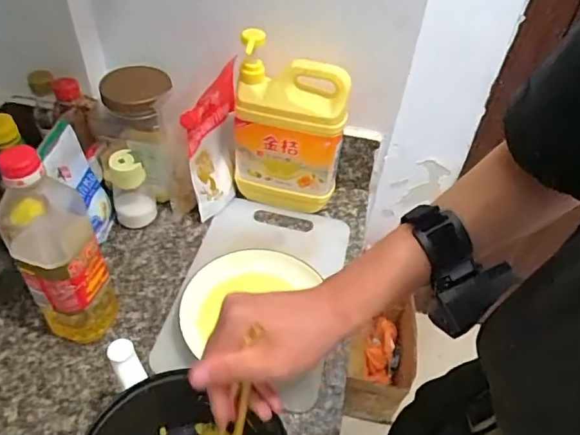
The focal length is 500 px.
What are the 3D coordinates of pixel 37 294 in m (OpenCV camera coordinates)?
(-0.272, 0.083, 0.526)

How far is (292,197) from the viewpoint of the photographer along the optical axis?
0.73 m

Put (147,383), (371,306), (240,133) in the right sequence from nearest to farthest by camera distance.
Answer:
(371,306) < (147,383) < (240,133)

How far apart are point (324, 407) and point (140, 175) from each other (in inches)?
14.70

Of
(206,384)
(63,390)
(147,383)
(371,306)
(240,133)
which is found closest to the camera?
(206,384)

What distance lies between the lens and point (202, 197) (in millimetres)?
711

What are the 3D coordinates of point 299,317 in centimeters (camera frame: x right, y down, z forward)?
(0.6, 7.2, 35.8)

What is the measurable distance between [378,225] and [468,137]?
0.32 meters

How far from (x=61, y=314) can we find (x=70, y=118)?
0.27 m

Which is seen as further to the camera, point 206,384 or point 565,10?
point 565,10

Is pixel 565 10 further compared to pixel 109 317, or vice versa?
pixel 565 10

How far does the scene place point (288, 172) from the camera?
0.70 metres

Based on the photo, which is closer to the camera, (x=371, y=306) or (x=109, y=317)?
(x=371, y=306)

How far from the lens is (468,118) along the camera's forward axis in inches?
48.86

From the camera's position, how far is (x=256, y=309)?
14.12 inches

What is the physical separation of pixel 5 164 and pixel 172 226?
0.32 m

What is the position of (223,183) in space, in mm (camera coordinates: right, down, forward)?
(-99, -50, 738)

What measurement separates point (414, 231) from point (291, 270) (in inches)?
11.35

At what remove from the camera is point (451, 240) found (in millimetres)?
394

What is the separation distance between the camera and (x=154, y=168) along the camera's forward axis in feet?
2.30

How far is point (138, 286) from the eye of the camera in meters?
0.65

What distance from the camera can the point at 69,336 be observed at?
22.85 inches

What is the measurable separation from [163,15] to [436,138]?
0.80 meters
